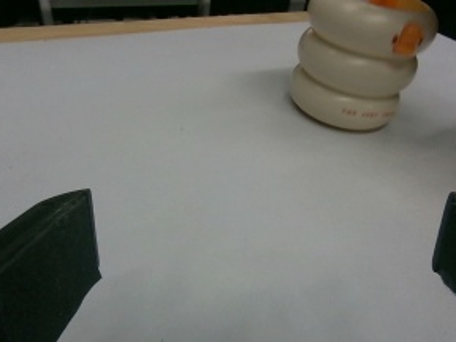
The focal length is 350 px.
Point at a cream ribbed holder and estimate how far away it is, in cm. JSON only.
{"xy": [364, 40], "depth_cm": 25.0}
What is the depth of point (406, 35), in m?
0.243
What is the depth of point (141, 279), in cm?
17.2
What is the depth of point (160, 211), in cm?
20.6
